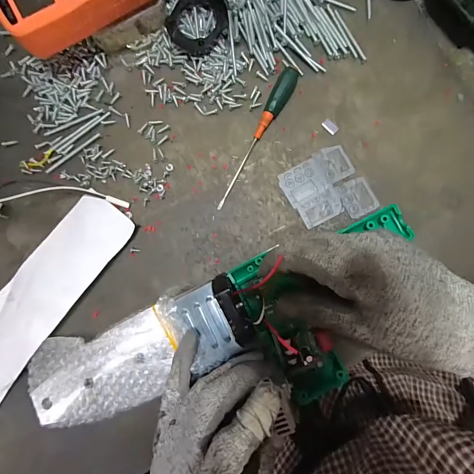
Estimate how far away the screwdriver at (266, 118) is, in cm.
28.6
